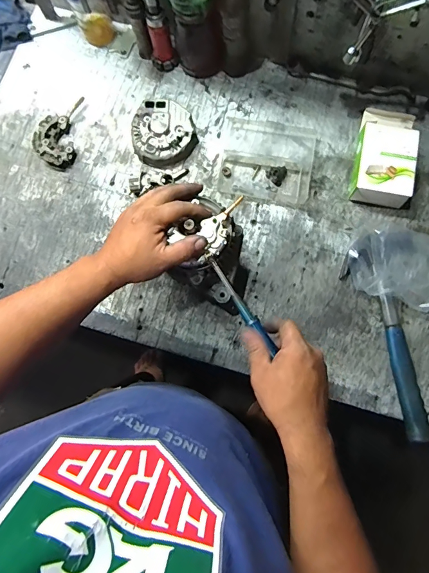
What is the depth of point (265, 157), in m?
0.679
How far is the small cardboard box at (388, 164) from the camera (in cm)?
66.4
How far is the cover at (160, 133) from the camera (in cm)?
68.5
